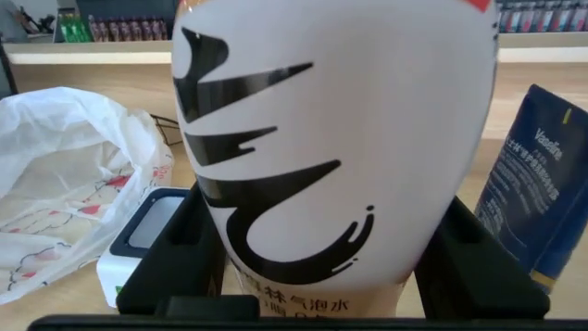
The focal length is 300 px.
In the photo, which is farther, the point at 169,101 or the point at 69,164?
the point at 169,101

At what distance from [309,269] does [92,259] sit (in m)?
0.34

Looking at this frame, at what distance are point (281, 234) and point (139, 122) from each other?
458 mm

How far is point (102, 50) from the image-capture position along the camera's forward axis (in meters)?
0.50

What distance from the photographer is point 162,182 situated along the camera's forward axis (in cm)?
43.0

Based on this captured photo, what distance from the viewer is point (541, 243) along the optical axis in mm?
179

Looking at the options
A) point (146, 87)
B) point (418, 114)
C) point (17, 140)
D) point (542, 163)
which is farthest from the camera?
point (146, 87)

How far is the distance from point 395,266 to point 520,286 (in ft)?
0.09

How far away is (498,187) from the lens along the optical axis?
0.23 metres

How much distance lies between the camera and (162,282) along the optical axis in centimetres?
6.8

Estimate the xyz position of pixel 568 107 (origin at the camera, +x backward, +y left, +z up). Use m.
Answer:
(-0.189, -0.169, 0.036)

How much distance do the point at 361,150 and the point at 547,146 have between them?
0.667ft

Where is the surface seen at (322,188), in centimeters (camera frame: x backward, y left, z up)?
(-6.3, -0.6, -0.5)

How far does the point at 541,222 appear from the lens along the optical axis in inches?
7.22

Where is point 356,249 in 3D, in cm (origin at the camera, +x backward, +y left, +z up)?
(-7.1, -1.4, -2.0)

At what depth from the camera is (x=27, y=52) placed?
0.55m

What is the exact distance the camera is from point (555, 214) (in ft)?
0.57

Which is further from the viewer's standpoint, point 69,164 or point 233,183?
point 69,164

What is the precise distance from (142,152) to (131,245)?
20.0 centimetres

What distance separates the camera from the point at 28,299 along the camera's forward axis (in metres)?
0.29

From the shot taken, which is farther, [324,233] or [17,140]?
[17,140]

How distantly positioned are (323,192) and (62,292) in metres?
0.35

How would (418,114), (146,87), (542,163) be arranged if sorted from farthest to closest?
(146,87)
(542,163)
(418,114)
